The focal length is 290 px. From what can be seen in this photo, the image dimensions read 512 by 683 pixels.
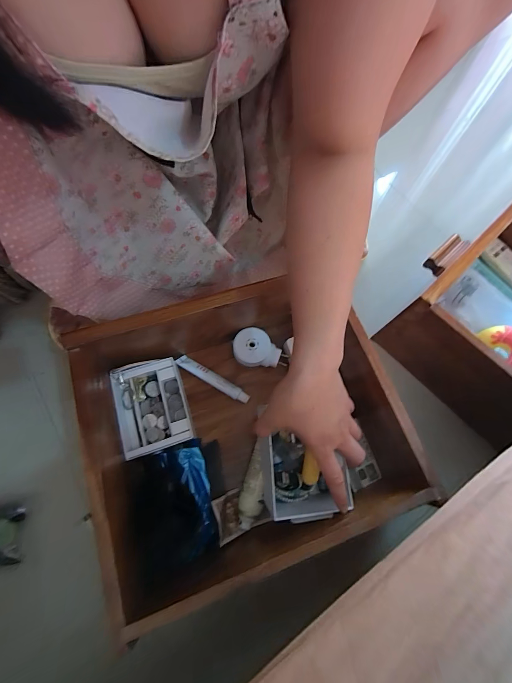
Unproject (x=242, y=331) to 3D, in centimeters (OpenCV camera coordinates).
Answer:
(-2.1, -1.5, 43.4)

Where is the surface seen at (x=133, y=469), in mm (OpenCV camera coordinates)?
(-160, 168, 376)

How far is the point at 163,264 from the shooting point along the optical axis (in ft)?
1.253

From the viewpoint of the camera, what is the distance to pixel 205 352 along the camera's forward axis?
0.468m

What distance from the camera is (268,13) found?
0.590ft

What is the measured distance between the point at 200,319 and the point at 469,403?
42.4 centimetres

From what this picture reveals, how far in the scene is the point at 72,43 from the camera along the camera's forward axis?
16.3cm

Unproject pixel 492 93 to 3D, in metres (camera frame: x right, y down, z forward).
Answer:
(1.118, -1.171, 1.356)

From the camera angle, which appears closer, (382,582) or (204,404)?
(382,582)

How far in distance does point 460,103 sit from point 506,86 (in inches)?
7.65

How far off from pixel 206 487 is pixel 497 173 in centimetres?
193.8

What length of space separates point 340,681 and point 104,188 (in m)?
0.432

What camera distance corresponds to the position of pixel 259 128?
297mm

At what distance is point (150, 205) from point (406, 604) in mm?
413

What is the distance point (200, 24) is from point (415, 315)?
0.375 m

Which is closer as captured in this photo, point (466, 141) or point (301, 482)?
point (301, 482)

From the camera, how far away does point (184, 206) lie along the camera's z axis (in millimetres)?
329

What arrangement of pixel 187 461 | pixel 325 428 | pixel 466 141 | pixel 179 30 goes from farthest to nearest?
pixel 466 141 → pixel 187 461 → pixel 325 428 → pixel 179 30

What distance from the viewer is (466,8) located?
20.0cm

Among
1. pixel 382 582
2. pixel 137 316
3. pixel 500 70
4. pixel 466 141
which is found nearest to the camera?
pixel 382 582

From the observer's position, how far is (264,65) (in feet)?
0.728

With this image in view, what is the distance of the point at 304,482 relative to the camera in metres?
0.343
